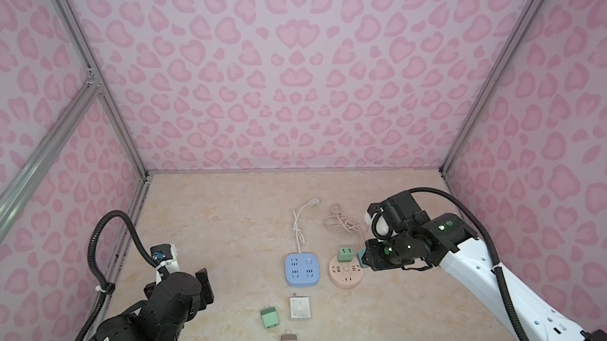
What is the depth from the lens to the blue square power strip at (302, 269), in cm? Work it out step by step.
Opposite edges: (302, 252), (302, 286)
Physical size ≈ 10.2 cm
Size in pixels = 286 − 252 = 34 px
Focal length ≈ 320 px
Depth = focal length × physical size / size in pixels = 320 × 10.2 / 34 = 96.0 cm
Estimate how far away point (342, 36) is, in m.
0.896
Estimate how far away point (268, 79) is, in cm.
98.8
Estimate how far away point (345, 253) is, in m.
0.916
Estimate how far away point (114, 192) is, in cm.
109.0
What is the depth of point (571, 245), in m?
0.756
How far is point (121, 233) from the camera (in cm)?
111.3
